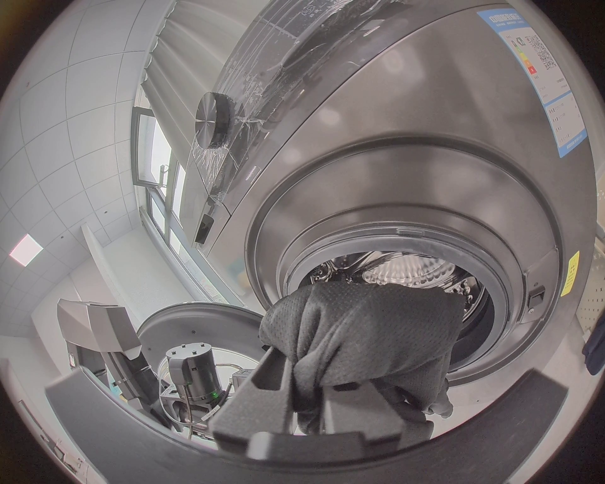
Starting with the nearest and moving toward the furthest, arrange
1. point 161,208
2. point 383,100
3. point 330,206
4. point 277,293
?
1. point 383,100
2. point 330,206
3. point 277,293
4. point 161,208

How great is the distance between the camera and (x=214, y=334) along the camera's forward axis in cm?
26.2

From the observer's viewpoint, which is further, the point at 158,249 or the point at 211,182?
the point at 158,249

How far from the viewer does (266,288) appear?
0.942 ft

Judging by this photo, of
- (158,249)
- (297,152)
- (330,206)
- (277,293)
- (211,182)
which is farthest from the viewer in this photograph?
(158,249)

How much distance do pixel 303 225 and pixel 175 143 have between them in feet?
4.77

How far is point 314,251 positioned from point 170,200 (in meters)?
2.73

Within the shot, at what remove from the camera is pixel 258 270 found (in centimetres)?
26.6

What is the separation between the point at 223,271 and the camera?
33.3cm

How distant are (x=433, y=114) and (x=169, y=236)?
3.78 m

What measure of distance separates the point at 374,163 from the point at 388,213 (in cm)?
4.2

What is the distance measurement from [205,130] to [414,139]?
0.18m

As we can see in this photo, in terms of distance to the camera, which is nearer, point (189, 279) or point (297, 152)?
point (297, 152)

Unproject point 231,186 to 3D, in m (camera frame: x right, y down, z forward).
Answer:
(-0.084, -0.065, 0.176)

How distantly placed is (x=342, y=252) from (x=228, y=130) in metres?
0.17

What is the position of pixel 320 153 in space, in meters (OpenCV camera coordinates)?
(0.013, -0.068, 0.116)

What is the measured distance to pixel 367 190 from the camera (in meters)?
0.12

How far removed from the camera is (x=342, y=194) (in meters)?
0.14

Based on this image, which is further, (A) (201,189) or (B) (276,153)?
(A) (201,189)

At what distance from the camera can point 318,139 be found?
0.11 metres

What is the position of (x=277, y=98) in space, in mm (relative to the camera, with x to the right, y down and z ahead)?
(-20, -111, 100)

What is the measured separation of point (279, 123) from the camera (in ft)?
0.37

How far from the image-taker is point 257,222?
199 millimetres
